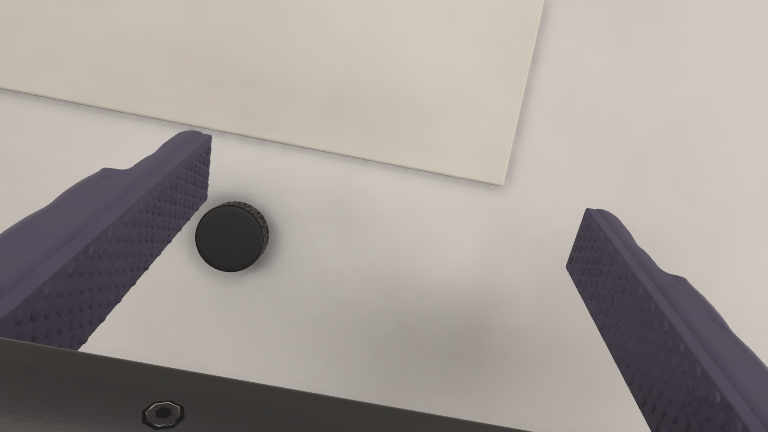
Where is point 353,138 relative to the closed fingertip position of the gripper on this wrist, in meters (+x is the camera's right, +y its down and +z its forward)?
(-0.019, -0.034, 0.091)

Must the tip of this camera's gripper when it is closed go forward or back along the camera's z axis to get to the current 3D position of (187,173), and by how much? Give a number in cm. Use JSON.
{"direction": "back", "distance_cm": 2.8}

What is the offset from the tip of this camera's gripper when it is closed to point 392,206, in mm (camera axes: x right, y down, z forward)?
(1, 0, 100)

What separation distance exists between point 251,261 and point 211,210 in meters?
0.031

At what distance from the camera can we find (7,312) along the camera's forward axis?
98 millimetres

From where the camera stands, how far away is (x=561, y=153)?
306 millimetres

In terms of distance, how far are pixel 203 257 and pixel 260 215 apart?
0.034 m

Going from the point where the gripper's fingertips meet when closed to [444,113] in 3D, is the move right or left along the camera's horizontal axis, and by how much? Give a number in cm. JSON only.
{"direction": "right", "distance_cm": 2.6}

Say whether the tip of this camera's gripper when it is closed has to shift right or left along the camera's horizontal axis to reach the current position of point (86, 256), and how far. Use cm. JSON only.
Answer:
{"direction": "left", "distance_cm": 6.5}

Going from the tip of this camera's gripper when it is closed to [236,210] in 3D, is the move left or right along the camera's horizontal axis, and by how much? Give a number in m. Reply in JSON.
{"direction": "left", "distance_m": 0.076}

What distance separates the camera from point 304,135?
299 millimetres

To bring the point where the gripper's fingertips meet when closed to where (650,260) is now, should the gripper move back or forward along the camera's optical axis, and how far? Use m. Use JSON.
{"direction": "back", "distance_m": 0.037}

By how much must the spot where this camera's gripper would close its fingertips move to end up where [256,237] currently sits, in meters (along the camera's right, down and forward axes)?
(-0.066, 0.015, 0.085)

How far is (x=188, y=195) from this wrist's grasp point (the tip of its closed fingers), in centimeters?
6.8

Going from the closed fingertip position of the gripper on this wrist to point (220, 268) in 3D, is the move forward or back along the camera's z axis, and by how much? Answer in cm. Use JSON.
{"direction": "forward", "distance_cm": 8.7}

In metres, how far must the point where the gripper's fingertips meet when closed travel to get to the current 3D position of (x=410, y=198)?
0.100

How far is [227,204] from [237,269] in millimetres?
32

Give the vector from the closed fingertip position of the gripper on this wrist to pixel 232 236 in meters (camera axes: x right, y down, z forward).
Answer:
(-0.078, 0.015, 0.085)

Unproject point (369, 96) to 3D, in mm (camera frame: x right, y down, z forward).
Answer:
(-7, -59, 297)

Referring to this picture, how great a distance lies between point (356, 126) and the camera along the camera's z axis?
29.9 centimetres
